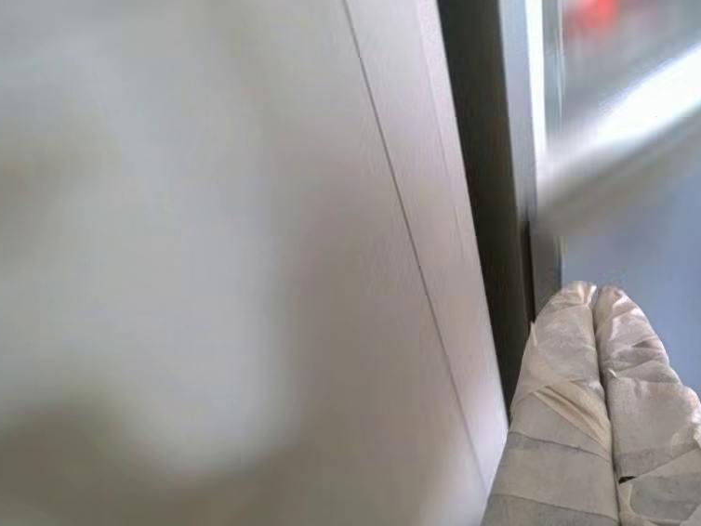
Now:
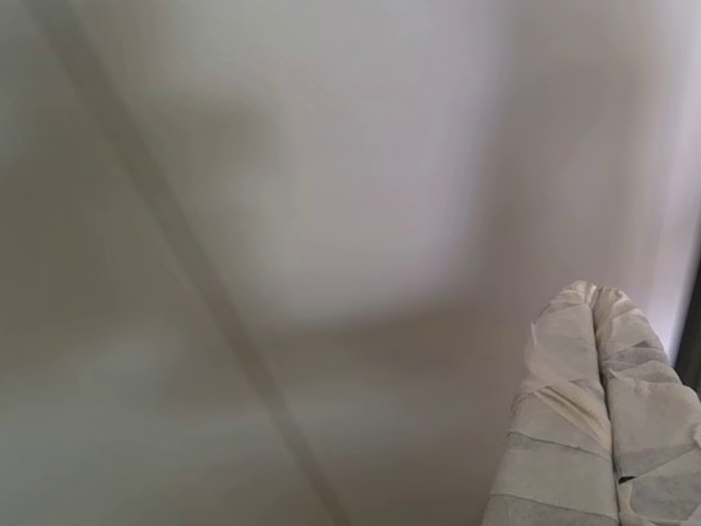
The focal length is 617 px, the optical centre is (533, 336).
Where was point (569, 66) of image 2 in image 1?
[261, 260]
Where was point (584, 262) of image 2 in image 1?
[371, 396]
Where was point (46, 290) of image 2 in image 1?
out of view
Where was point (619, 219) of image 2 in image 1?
[392, 349]
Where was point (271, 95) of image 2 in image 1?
out of view
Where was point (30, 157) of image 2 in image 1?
out of view
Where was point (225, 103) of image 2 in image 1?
out of view
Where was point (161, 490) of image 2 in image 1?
out of view
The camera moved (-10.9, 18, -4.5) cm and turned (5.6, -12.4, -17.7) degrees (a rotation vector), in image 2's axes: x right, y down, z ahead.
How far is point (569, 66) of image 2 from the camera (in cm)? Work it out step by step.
Match in image 1: (261, 260)
Lens distortion: small
Without the rotation = (261, 260) rotated by (-5.6, 12.4, 17.7) degrees = (433, 269)
Disparity in y = 269 − 66 = 203 px
Pixels from centre = 269 − 336 = -67 px
Depth = (focal length × move down − pixels from centre × move ahead) ÷ disparity = (617 × 18 − (-67) × (-4.5)) ÷ 203 = (11106 − 301.5) ÷ 203 = 10804.5 ÷ 203 = 53.2 cm
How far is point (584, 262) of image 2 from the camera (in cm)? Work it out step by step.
Match in image 1: (371, 396)
Lens distortion: small
Without the rotation = (371, 396) rotated by (-5.6, 12.4, 17.7) degrees = (486, 423)
Disparity in y = 423 − 262 = 161 px
Pixels from centre = 423 − 336 = 87 px
Depth = (focal length × move down − pixels from centre × move ahead) ÷ disparity = (617 × 18 − 87 × (-4.5)) ÷ 161 = (11106 − (-391.5)) ÷ 161 = 11497.5 ÷ 161 = 71.4 cm
